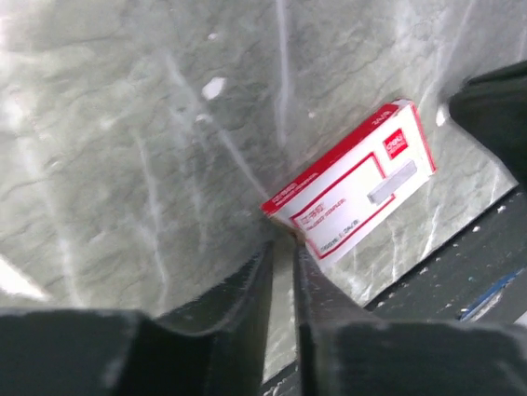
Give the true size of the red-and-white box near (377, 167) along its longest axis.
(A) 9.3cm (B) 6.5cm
(B) 6.5cm

